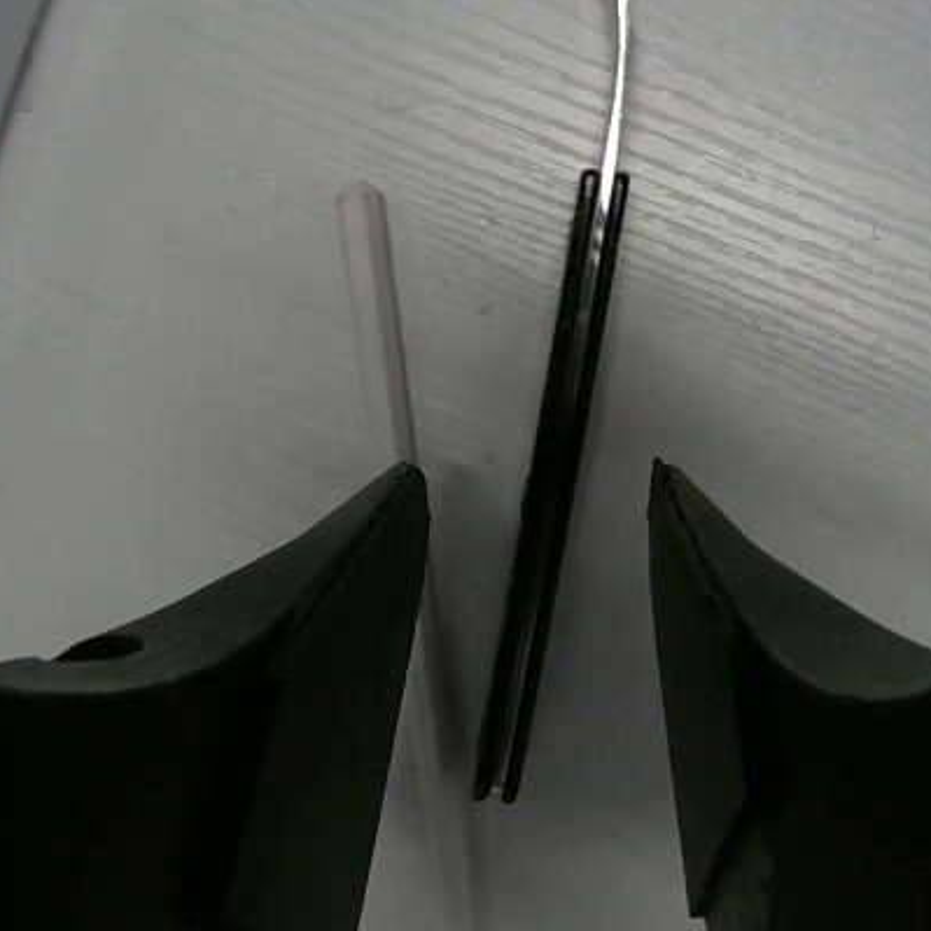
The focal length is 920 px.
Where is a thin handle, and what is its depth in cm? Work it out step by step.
Location: (551, 488)
Opposite edges: (496, 793), (601, 205)
Size in pixels = sqrt((601 - 496)**2 + (793 - 205)**2) = 597 px
Physical size ~ 11.3 cm
Depth = focal length * physical size / size in pixels = 920 * 11.3 / 597 = 17.4 cm
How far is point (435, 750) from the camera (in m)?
0.176
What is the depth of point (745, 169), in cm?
16.1
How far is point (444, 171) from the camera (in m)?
0.165
